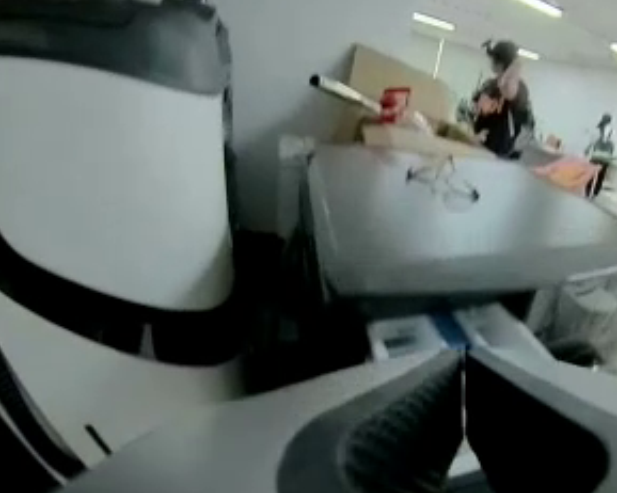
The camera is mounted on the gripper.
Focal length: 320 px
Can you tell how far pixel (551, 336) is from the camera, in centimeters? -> about 31.2 centimeters
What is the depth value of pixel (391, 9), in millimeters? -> about 1330 millimeters
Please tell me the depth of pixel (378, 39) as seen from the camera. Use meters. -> about 1.415 meters
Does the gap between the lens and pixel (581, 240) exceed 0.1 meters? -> yes
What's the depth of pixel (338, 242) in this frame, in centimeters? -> about 35.1 centimeters
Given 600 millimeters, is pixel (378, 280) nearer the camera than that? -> yes
